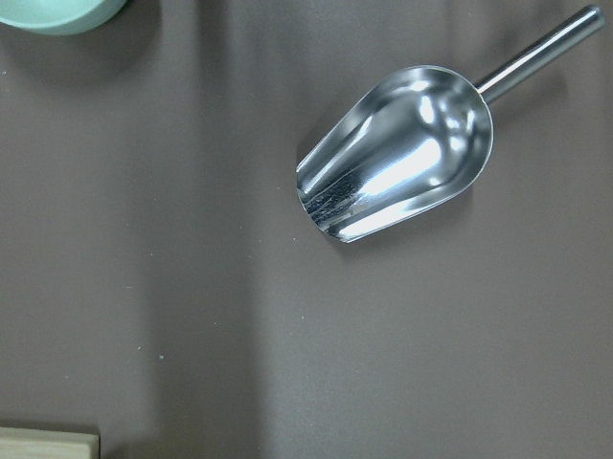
In camera coordinates, the surface at (x=143, y=162) has a depth of 13.9 inches.
The estimated depth of the scoop at pixel (x=397, y=154) from the camera is 12.9 inches.
Measured in 3D, the distance from the surface at (x=143, y=162) to the scoop at pixel (x=397, y=154) is 7.8 inches.
From the viewpoint of this photo, the surface at (x=510, y=370) is 13.9 inches away.
The range from the camera to the surface at (x=418, y=84) is 12.5 inches.
